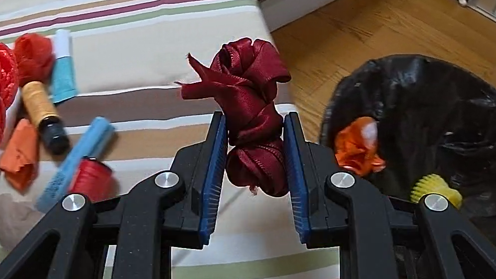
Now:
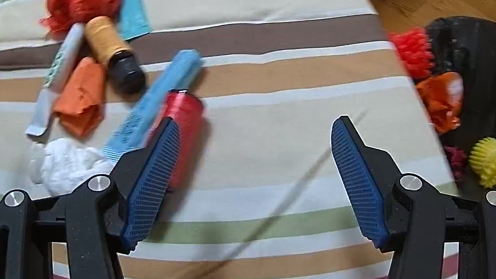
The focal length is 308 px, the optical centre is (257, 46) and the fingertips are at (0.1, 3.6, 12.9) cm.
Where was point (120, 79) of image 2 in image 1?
[48, 142]
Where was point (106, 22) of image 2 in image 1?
[38, 87]
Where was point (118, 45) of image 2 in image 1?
[46, 111]
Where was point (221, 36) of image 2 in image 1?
[134, 102]
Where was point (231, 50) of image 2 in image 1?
[141, 116]
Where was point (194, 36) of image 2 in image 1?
[111, 101]
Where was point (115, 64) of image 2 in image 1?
[44, 128]
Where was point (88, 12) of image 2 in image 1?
[23, 77]
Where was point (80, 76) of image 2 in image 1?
[17, 138]
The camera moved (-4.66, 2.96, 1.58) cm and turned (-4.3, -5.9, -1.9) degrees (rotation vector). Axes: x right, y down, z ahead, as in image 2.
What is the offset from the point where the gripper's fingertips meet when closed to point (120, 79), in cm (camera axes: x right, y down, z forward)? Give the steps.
In image 1: (48, 142)
Lens distortion: too large to triangulate
Estimated depth ≈ 17.6 cm
Right of the camera ≈ -8.4 cm
Down from the camera ≈ 2.1 cm
From the fingertips = (right, down, depth) - fingertips = (-8.4, 2.1, 17.6) - (0.1, 3.6, 12.9) = (-8.5, -1.5, 4.7) cm
Between the fingers? no
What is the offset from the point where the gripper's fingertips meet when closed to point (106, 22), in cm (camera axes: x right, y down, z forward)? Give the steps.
In image 1: (38, 87)
Lens distortion: too large to triangulate
Estimated depth ≈ 20.6 cm
Right of the camera ≈ -11.0 cm
Down from the camera ≈ -1.7 cm
From the fingertips = (right, down, depth) - fingertips = (-11.0, -1.7, 20.6) - (0.1, 3.6, 12.9) = (-11.1, -5.3, 7.7) cm
Between the fingers? no
